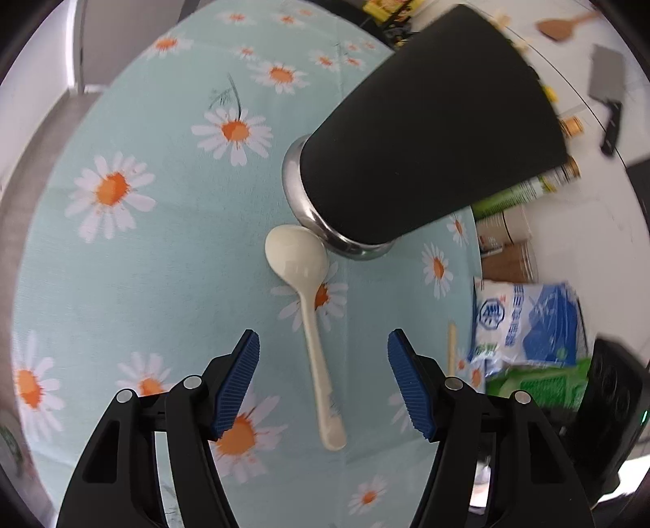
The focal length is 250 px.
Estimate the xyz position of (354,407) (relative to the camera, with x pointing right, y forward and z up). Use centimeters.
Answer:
(1.9, 15.8, -9.6)

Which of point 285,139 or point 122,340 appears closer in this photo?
point 122,340

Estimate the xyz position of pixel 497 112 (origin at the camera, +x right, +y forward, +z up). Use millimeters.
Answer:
(68, 67, 63)

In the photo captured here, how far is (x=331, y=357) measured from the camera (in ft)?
0.52

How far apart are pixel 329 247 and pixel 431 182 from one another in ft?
0.28

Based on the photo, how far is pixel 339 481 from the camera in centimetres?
13.6

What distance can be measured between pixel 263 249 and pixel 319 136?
0.08 meters

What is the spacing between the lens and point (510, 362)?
249 mm

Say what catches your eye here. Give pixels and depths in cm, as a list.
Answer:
- daisy-print tablecloth (170, 260): 11.8 cm
- black holder (430, 134): 9.3 cm
- cream spoon (308, 308): 15.1 cm

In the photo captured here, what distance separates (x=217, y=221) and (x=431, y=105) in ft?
0.42

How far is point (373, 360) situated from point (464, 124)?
0.16 meters

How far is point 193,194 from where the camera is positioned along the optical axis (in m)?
0.13

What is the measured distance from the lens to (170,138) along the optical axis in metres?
0.13

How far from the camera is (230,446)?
0.11 meters

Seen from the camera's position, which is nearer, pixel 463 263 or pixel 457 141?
pixel 457 141

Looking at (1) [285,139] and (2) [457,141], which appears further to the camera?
(1) [285,139]

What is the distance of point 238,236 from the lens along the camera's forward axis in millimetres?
143

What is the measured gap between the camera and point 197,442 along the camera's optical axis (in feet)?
0.16
